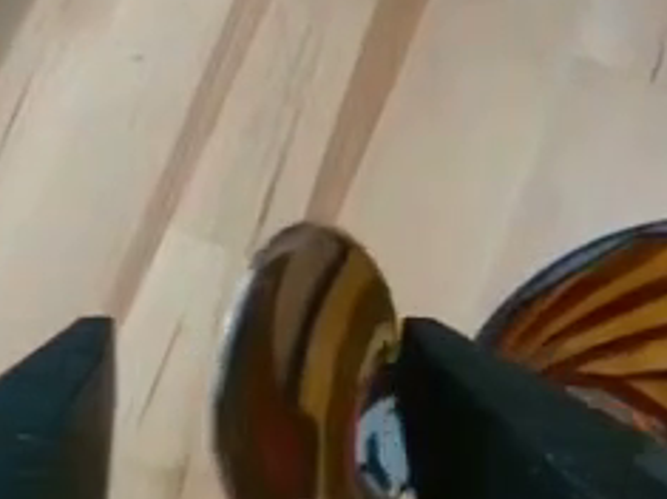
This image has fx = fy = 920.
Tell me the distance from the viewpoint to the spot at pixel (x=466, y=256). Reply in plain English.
The spot at pixel (x=466, y=256) appears at a camera distance of 0.263 metres.
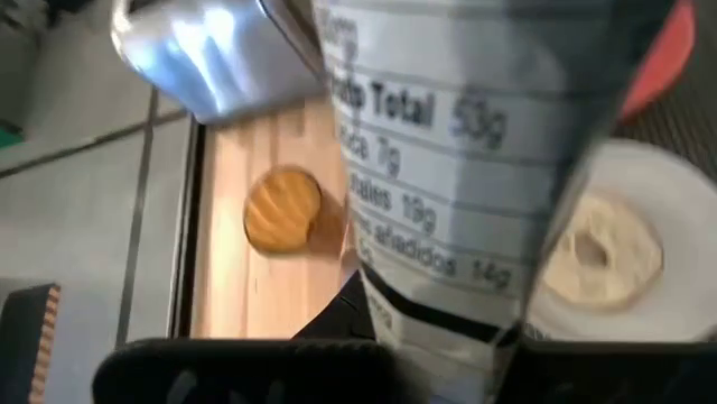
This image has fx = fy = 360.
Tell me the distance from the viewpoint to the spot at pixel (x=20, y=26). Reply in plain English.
The spot at pixel (x=20, y=26) appears at a camera distance of 2.978 metres.
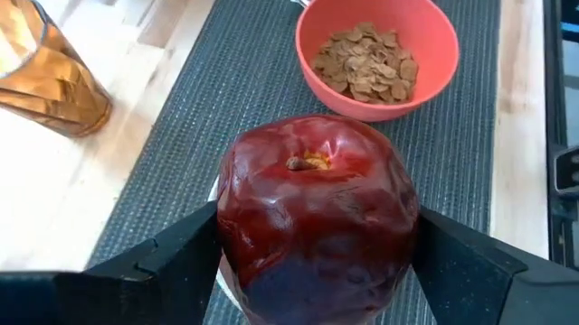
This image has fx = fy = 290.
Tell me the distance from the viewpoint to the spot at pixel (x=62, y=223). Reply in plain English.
The spot at pixel (x=62, y=223) appears at a camera distance of 0.287 metres.
